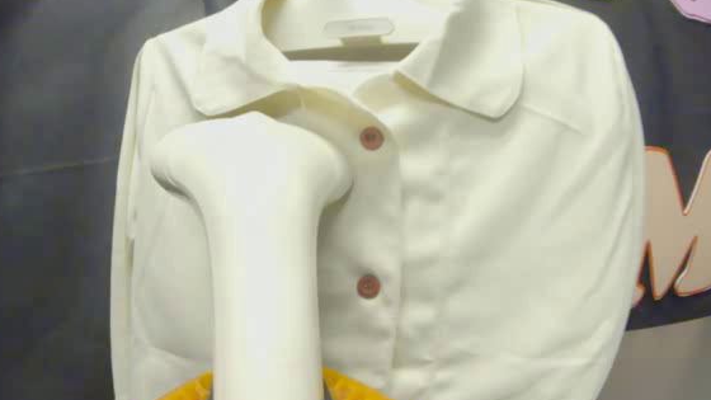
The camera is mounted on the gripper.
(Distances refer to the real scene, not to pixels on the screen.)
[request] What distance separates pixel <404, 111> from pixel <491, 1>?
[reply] Roughly 124 mm in a straight line.
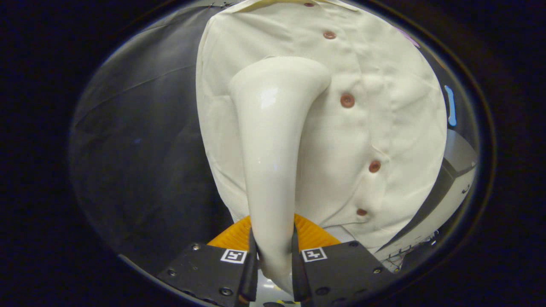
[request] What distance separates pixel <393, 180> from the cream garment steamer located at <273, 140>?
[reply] Roughly 161 mm in a straight line.
